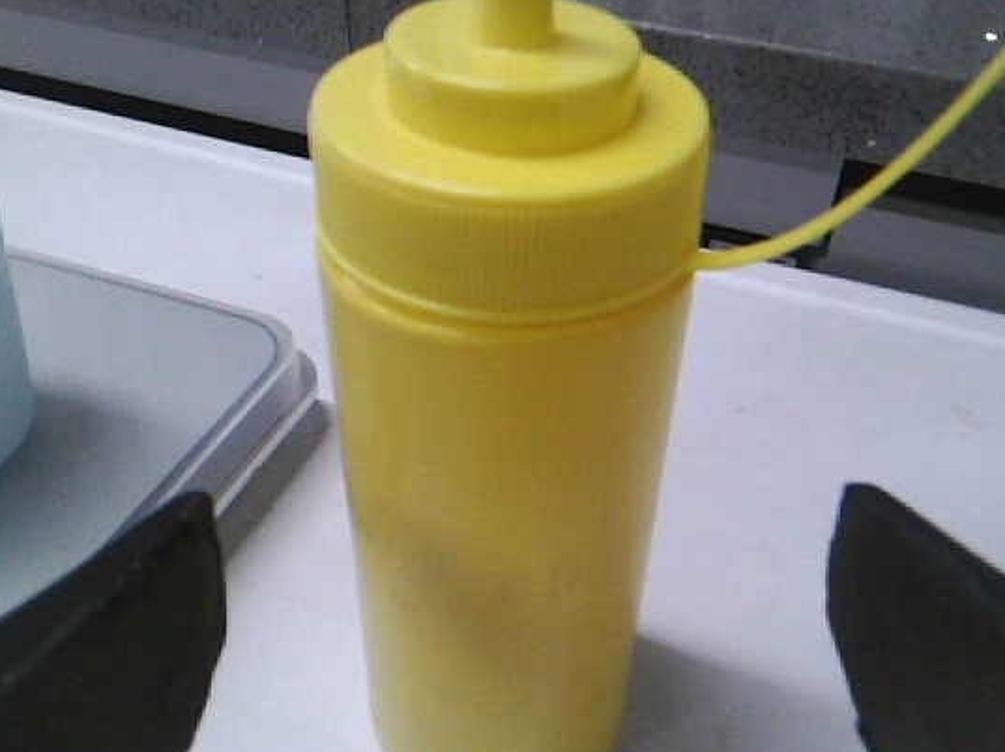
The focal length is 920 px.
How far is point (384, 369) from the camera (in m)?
0.14
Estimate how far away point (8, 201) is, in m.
0.43
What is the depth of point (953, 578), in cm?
8.8
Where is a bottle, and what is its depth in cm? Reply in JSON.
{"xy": [508, 158], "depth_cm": 12.4}
